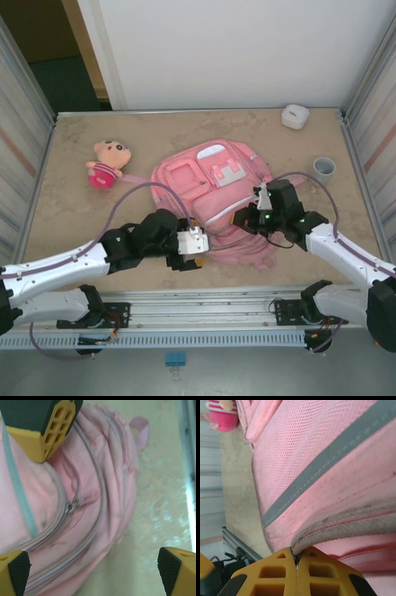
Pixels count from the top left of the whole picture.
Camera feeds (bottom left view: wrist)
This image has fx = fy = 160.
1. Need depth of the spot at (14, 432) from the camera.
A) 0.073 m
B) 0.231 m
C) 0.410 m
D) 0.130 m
D) 0.130 m
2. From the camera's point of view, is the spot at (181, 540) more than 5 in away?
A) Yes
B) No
A) Yes
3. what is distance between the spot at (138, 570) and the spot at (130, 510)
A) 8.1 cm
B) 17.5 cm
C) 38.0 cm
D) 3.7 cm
A) 8.1 cm
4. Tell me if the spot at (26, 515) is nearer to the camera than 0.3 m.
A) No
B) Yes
B) Yes
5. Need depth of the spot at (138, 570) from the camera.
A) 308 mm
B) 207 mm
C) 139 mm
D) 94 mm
B) 207 mm
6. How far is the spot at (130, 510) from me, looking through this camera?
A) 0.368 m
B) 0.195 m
B) 0.195 m
